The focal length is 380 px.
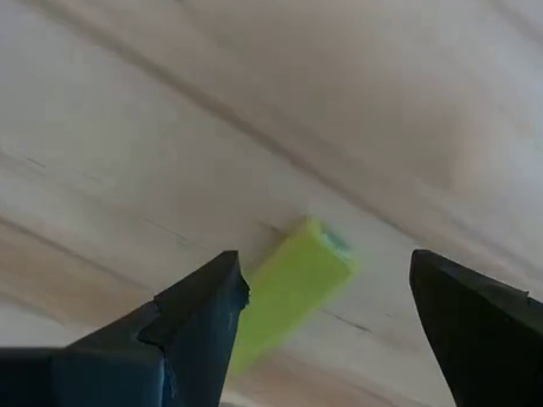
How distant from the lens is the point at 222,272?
9.1 cm

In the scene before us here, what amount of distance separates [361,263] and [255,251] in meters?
0.04

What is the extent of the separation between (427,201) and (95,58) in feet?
0.38

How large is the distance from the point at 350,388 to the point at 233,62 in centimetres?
14.9

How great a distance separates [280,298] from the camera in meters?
0.14

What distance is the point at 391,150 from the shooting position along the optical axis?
122 millimetres

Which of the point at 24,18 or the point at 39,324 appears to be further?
the point at 39,324

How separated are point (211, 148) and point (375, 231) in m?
0.07

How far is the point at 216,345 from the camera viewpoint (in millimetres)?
86

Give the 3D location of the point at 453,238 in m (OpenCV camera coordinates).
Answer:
(0.067, 0.013, 0.135)

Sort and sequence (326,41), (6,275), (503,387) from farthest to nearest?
1. (6,275)
2. (326,41)
3. (503,387)

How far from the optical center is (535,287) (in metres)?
0.14

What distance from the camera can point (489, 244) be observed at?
0.442 feet

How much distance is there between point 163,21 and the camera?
0.365 feet

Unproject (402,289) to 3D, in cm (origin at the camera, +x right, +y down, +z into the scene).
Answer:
(5.2, 3.4, 14.7)

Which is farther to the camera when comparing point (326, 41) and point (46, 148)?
point (46, 148)

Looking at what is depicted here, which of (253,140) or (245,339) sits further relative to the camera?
(245,339)

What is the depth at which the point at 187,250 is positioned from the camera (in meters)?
0.15

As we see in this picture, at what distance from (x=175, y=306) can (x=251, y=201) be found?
0.07 metres

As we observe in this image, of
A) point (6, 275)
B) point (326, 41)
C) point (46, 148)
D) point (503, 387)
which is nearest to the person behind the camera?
point (503, 387)

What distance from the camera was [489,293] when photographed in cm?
7.4

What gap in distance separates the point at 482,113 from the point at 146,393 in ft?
0.38

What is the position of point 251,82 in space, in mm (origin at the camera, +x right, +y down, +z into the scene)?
(-6, -37, 117)
